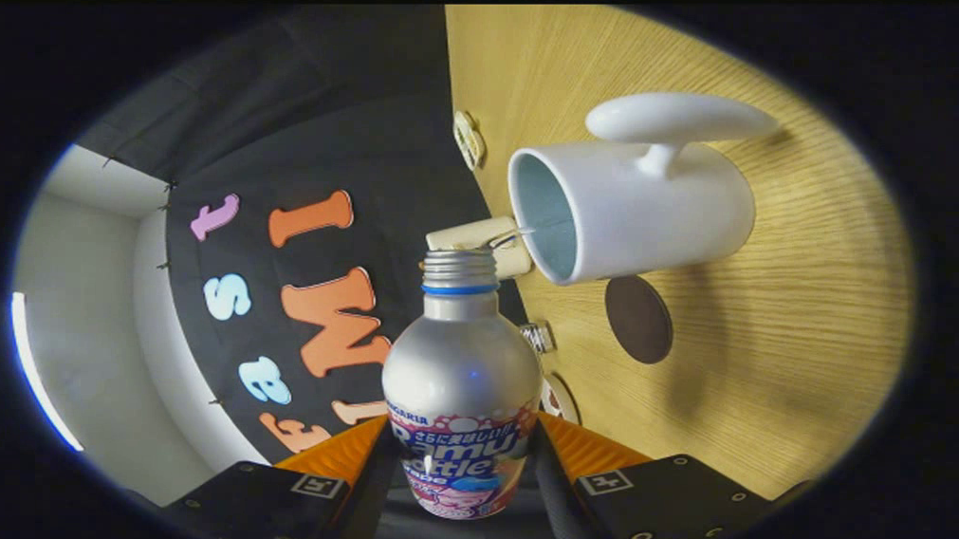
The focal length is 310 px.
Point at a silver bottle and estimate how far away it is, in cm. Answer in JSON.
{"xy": [459, 369], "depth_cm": 9.9}
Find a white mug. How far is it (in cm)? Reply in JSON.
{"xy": [632, 201], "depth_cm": 7.2}
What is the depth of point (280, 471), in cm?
7.6
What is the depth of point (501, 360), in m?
0.103
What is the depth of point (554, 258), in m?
0.120
